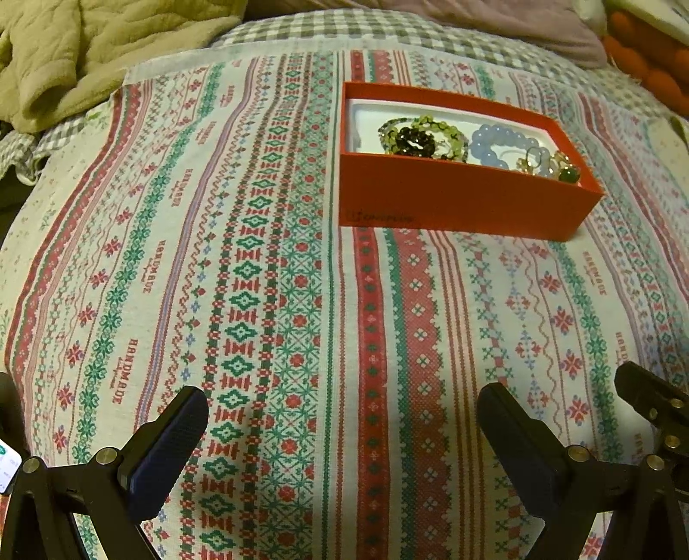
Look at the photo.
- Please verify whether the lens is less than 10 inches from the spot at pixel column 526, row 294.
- yes
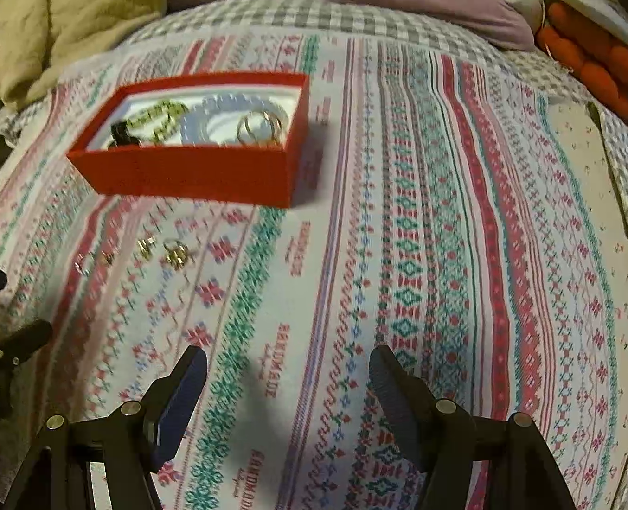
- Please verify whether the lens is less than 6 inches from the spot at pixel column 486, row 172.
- no
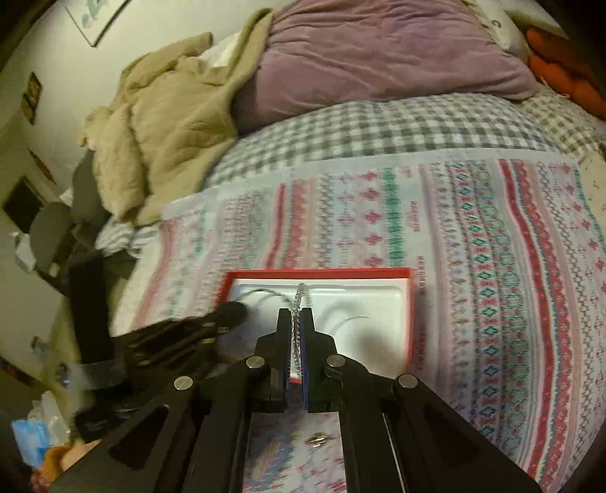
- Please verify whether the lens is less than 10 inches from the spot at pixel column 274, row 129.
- no
